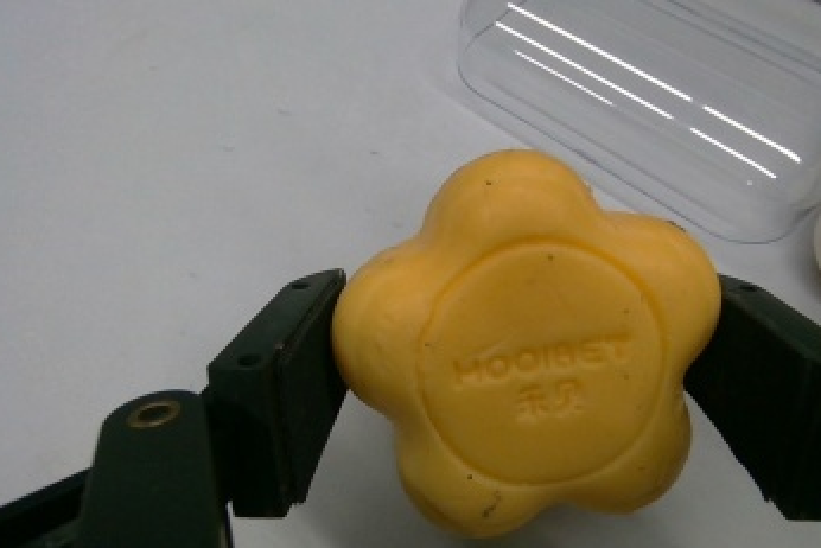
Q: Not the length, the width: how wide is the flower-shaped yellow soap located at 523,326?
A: 2.2 in
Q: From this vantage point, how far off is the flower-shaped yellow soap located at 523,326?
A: 2.8 in
